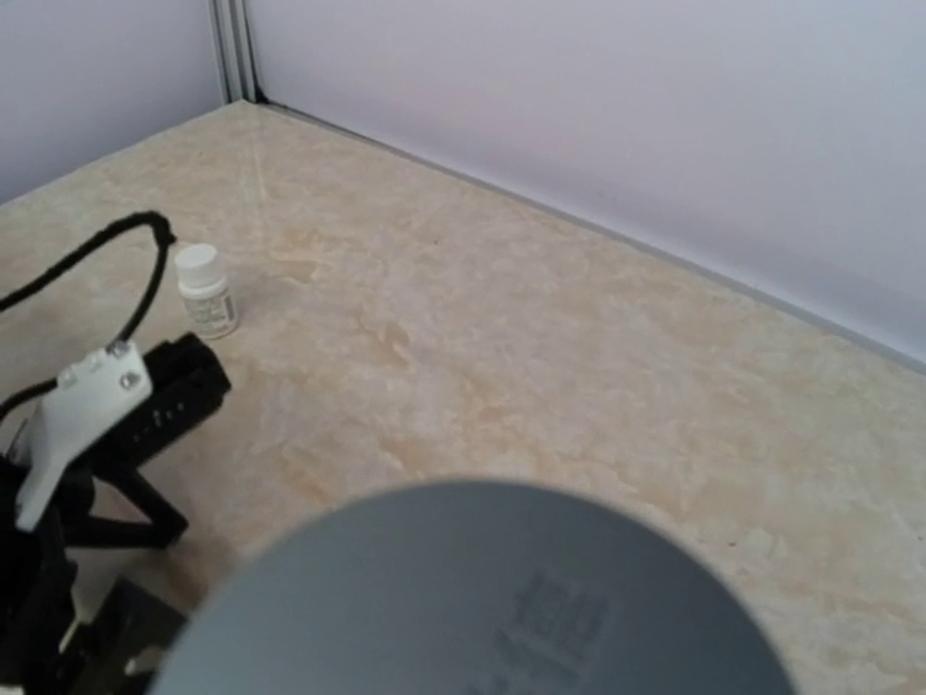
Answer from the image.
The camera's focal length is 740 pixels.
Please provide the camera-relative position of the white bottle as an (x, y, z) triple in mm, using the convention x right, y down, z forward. (-164, -51, 459)
